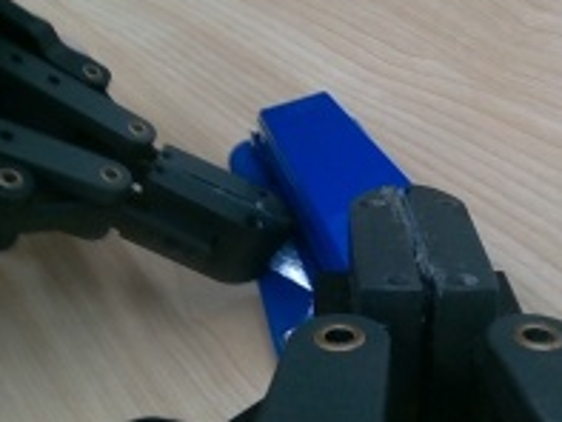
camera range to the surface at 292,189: 6.6 in
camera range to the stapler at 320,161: 6.7 in
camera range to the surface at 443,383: 3.0 in
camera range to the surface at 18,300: 7.9 in
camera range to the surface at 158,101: 10.4 in
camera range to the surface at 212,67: 10.8 in
